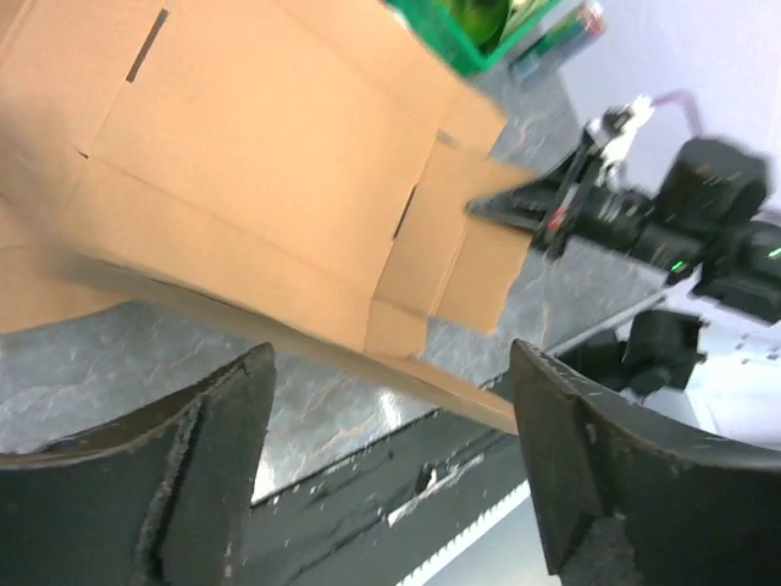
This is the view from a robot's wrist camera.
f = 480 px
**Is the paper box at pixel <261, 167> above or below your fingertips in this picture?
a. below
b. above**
b. above

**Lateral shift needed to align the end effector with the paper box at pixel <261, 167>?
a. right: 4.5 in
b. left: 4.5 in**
b. left: 4.5 in

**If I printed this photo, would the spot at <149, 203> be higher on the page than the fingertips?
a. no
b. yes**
b. yes

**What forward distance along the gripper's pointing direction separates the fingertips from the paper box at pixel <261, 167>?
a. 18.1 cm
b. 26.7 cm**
b. 26.7 cm

